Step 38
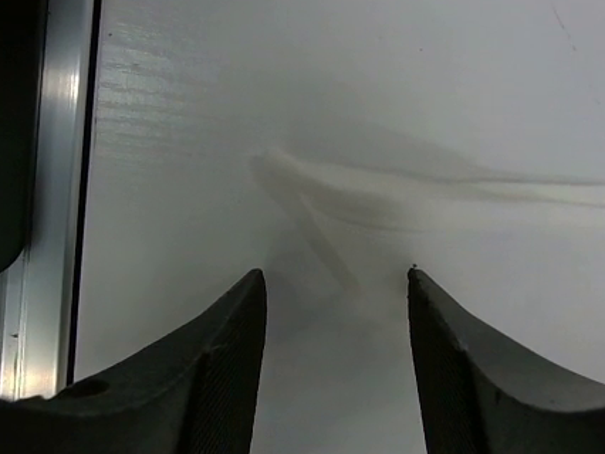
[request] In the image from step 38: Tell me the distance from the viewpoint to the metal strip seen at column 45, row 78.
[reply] Approximately 13.3 centimetres.
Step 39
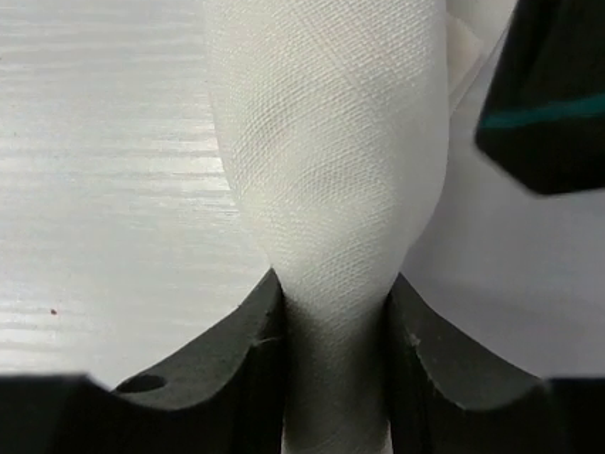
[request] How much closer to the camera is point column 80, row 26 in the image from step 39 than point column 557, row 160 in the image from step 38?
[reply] 4.6 centimetres.
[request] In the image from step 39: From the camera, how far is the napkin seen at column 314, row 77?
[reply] Approximately 11.7 centimetres.
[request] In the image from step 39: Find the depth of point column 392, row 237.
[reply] Approximately 12.2 centimetres.
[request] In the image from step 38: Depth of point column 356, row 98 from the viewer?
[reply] Approximately 16.5 centimetres.
